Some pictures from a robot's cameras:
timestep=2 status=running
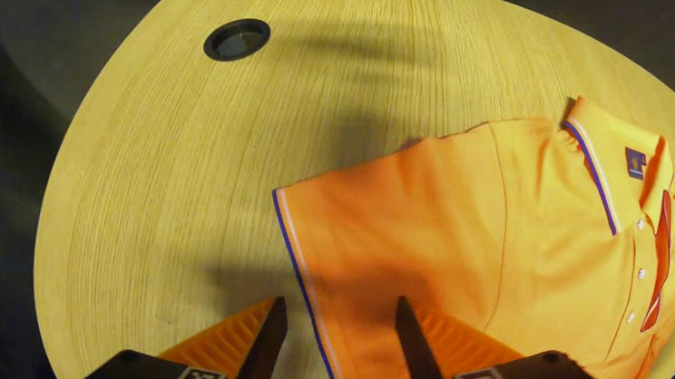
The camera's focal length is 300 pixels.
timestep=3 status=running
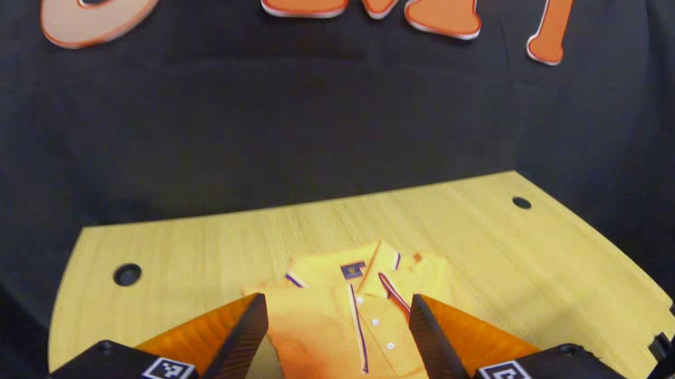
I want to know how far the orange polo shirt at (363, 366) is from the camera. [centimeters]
I'd say 28.5 cm.
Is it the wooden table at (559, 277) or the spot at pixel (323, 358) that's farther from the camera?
The wooden table at (559, 277) is further away.
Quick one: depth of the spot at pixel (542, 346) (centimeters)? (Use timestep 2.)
Close to 13.4 cm.
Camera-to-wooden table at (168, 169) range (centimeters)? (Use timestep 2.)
Depth: 17.6 cm.
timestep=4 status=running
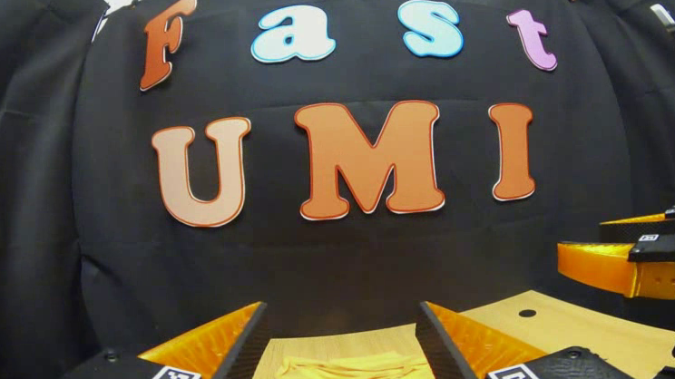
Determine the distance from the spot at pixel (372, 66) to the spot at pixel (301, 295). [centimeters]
It's about 67.0 cm.
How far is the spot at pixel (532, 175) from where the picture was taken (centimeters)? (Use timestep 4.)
66.2 cm.
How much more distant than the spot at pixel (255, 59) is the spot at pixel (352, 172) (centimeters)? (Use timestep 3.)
Roughly 18.7 cm.
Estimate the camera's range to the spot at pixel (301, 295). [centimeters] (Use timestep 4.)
About 68.0 cm from the camera.
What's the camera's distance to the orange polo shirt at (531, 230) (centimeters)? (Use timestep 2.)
15.8 cm, roughly.
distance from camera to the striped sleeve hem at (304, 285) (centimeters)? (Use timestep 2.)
16.0 cm from the camera.
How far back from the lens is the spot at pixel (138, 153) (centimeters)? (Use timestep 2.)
18.0 cm from the camera.
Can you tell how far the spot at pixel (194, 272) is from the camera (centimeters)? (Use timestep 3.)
Estimated at 41.6 cm.
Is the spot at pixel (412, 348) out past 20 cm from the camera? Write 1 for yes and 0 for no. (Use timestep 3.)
1
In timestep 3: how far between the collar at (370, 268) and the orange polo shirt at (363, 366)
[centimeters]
My estimate is 17.8 cm.
